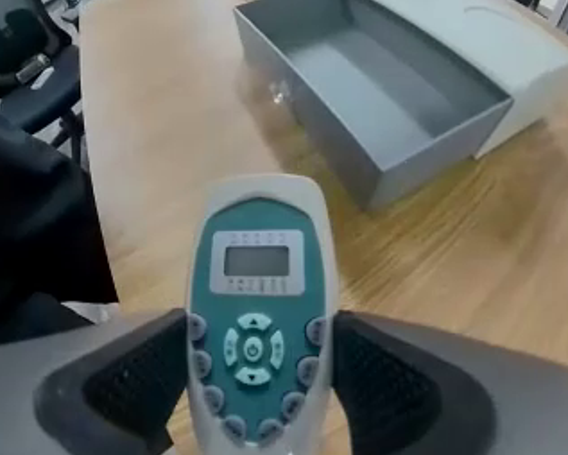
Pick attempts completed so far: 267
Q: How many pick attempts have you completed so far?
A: I have completed 267 pick attempts so far.
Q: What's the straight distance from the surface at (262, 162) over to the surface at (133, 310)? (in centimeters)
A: Around 14.3 cm.
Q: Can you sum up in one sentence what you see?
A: I see a white and teal remote control between my gripper's fingers, above a wooden table with an open grey box on it.
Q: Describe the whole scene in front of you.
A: A light wooden tabletop fills most of the view, with an empty, open grey box and a white piece beside it near the top. In front, between my dark-padded gripper fingers, is a white remote with a teal face, a small screen and several buttons. Along the left edge there is something dark that looks like fabric, with part of a dark chair behind it.
